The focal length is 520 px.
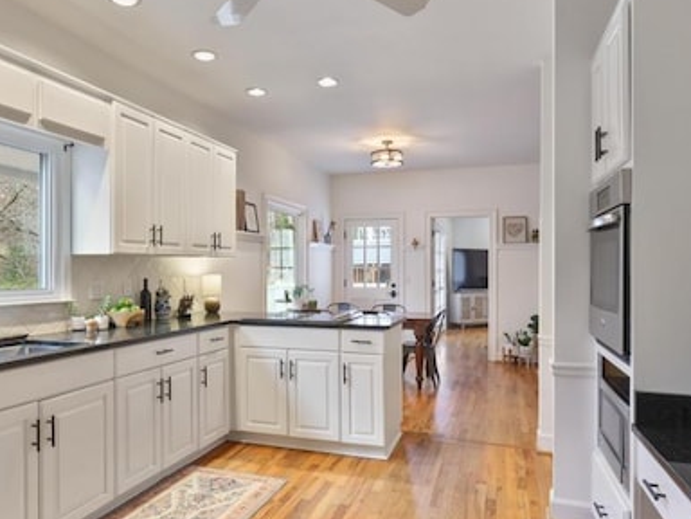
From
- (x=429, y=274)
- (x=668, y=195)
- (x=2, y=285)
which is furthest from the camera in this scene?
(x=429, y=274)

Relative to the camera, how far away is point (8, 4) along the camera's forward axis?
103 inches

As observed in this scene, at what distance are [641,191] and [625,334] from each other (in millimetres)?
506

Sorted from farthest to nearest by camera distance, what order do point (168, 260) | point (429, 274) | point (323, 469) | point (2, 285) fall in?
point (429, 274)
point (168, 260)
point (323, 469)
point (2, 285)

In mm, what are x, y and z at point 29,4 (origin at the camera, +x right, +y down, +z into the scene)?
(-1683, -1350, 2683)

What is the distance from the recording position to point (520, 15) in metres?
3.00

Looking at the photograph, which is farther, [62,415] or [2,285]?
[2,285]

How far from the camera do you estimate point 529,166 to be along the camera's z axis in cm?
731

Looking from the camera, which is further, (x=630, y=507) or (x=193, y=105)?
(x=193, y=105)

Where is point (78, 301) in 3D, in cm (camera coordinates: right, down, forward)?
(-168, 27, 315)

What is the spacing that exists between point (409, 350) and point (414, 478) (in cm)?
255

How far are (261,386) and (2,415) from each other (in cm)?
183

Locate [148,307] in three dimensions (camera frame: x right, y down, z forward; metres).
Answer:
(-1.43, 0.35, 3.65)

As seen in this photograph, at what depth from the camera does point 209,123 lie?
463cm

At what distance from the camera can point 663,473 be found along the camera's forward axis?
1558mm

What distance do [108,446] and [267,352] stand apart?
50.5 inches

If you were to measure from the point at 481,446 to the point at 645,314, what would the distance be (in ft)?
7.30

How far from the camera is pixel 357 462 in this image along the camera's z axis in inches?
134

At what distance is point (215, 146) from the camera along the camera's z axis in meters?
4.08

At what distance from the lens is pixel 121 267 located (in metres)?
3.53

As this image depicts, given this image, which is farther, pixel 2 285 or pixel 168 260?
pixel 168 260

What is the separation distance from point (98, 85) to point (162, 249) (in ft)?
3.67

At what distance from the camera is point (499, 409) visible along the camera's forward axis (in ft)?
15.5
